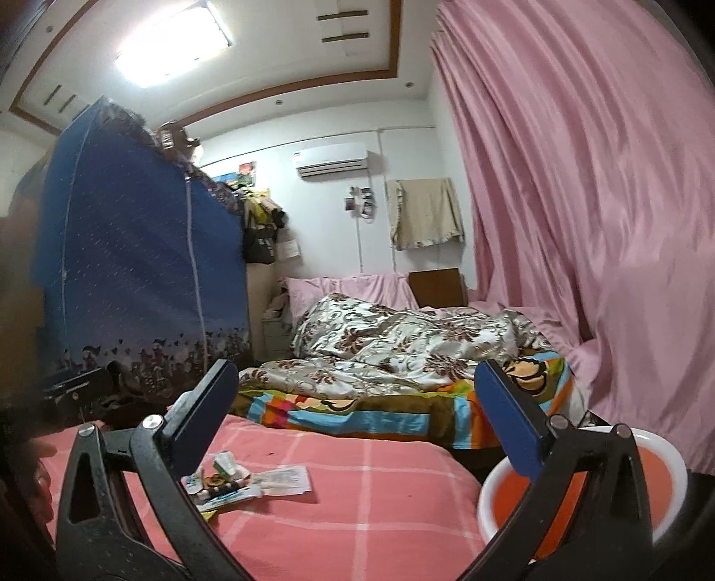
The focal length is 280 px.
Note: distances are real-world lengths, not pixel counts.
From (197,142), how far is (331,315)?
1354 mm

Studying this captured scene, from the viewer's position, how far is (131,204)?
0.871 m

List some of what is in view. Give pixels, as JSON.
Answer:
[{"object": "orange basin", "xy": [658, 488]}]

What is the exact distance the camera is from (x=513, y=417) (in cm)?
7.7

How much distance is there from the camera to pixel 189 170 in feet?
4.388

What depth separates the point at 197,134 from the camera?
10.125 ft

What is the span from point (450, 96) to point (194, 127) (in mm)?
3303

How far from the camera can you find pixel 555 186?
0.955 m

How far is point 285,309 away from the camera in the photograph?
235.7 cm

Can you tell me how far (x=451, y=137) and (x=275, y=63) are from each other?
2112mm

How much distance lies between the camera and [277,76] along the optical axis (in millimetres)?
2446

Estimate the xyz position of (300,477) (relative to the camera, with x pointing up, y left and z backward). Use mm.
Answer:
(-214, 57, -246)

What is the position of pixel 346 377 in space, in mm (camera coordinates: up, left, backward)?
(-342, 22, -968)

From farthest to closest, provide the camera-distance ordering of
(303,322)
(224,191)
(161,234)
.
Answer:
(224,191), (303,322), (161,234)

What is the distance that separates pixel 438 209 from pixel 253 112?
2647 mm

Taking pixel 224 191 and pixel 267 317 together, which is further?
pixel 267 317

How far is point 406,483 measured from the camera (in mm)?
240

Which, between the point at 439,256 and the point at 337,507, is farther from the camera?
the point at 439,256
